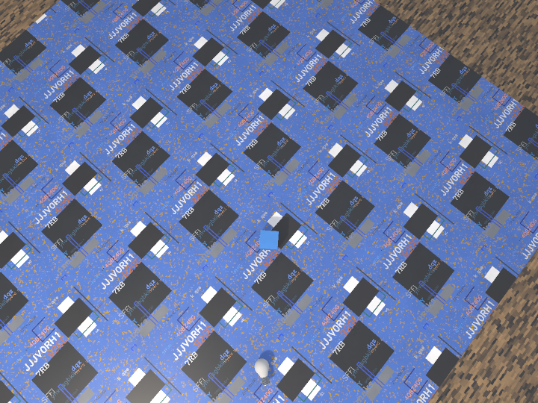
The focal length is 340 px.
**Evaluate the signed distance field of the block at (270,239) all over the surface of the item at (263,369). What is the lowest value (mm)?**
196

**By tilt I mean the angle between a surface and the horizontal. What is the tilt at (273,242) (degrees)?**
0

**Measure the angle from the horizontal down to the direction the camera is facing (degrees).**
79

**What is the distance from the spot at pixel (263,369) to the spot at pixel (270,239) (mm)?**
229

